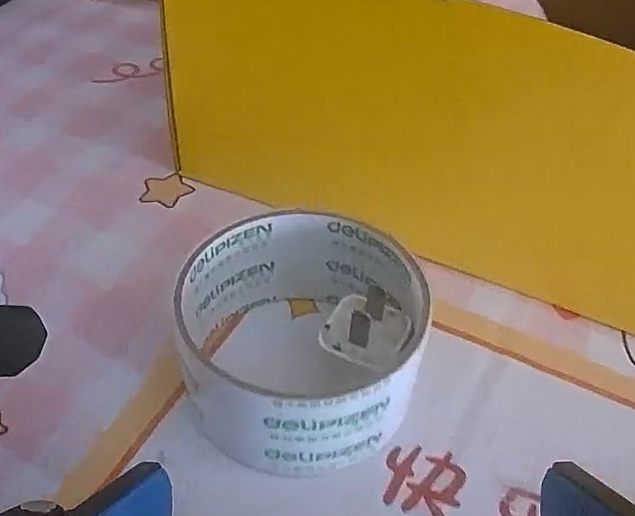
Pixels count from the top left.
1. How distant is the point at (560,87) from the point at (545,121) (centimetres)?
About 1.5 centimetres
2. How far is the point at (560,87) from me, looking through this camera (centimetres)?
About 20.6 centimetres
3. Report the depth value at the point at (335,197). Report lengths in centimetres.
About 28.5 centimetres
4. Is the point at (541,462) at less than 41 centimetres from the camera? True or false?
True
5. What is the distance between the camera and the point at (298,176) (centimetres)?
About 28.7 centimetres
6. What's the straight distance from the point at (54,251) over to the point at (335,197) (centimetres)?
About 12.7 centimetres
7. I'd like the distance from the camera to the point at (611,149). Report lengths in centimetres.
About 21.2 centimetres
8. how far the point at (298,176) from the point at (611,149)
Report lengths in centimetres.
About 13.2 centimetres
